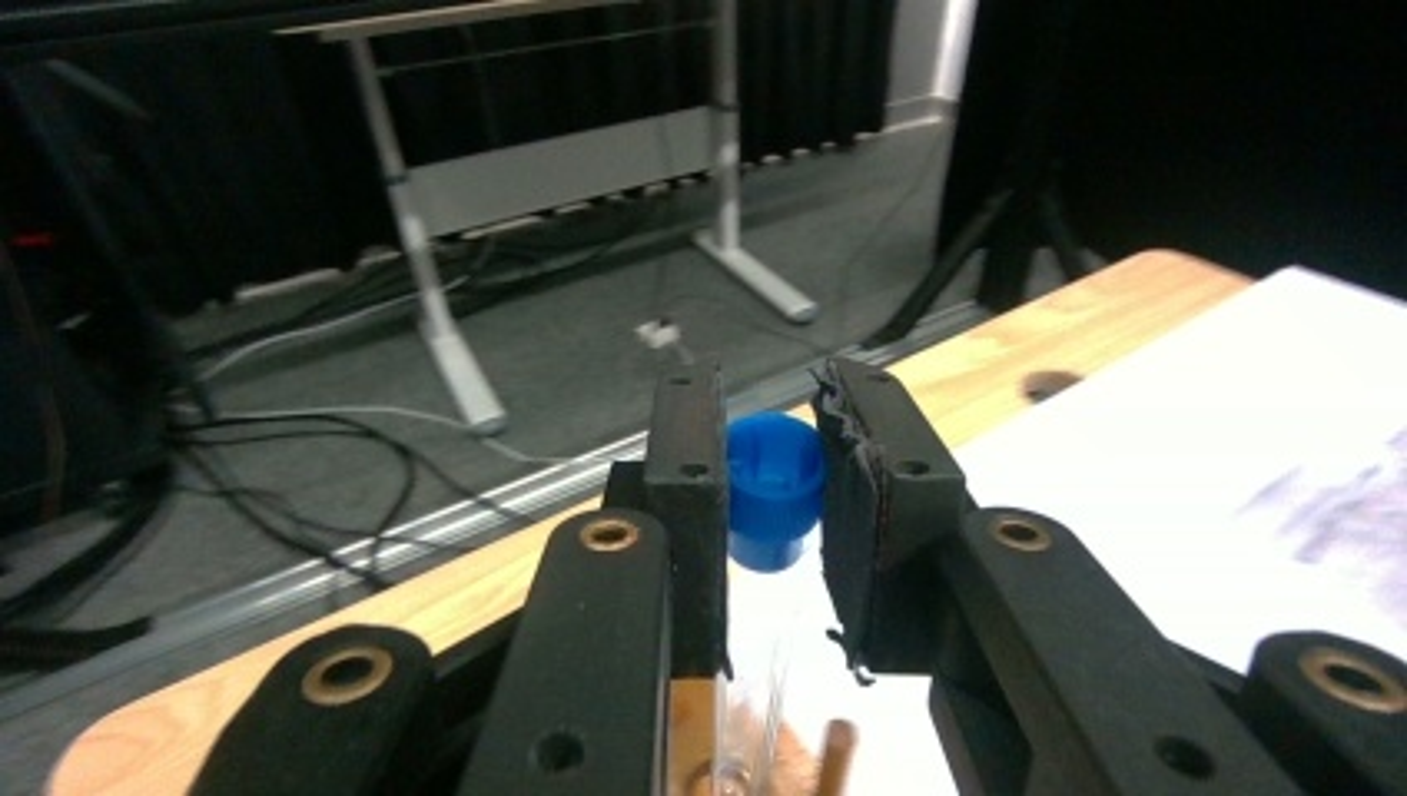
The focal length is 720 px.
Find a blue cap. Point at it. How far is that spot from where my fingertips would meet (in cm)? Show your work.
Where the fingertips would meet: pixel (764, 447), depth ≈ 11.4 cm
Blue cap: pixel (774, 442), depth ≈ 10.0 cm
Forward = object depth - fingertip depth = 10.0 - 11.4 = -1.4 cm
Right of the fingertips ≈ 0.0 cm
Down from the fingertips ≈ -0.1 cm
Straight-line distance = sqrt(forward^2 + right^2 + down^2) = sqrt((-1.4)^2 + 0.0^2 + (-0.1)^2) = 1.4 cm
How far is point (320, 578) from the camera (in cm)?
113.8
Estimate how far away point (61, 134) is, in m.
1.00
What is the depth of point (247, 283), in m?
1.84
